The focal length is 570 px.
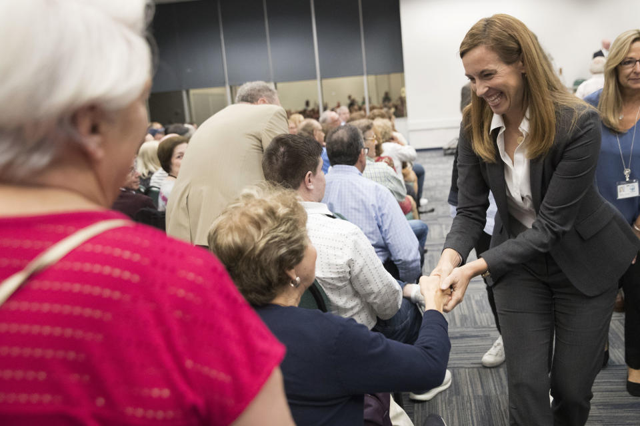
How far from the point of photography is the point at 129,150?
24.9 inches

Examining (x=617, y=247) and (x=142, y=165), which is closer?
(x=617, y=247)

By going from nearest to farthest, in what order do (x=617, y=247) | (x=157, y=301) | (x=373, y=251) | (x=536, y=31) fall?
(x=157, y=301) → (x=617, y=247) → (x=373, y=251) → (x=536, y=31)

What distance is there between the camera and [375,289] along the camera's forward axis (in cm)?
213

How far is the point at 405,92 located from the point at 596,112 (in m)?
12.3

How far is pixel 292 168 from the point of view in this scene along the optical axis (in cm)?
242

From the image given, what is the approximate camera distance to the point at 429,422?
6.16ft

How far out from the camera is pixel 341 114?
900 centimetres

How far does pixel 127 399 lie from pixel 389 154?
206 inches

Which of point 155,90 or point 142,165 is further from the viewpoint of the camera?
point 155,90

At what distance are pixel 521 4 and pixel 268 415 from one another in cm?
1374

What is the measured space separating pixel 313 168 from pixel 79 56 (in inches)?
74.6

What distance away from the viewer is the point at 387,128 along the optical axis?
593 cm

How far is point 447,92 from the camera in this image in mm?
13367

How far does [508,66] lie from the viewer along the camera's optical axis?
1626 millimetres

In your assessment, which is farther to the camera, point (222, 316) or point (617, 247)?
point (617, 247)

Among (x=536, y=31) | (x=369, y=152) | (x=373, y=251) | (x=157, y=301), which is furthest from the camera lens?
(x=536, y=31)

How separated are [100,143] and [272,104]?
2.68 meters

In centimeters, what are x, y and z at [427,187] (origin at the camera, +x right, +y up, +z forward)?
(164, 39, 869)

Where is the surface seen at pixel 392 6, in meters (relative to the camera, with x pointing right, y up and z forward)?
(1.70, 4.86, 13.41)

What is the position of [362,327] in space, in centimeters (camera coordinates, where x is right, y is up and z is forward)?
(10, -27, 132)

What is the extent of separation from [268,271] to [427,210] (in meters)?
5.66

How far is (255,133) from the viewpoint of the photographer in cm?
265
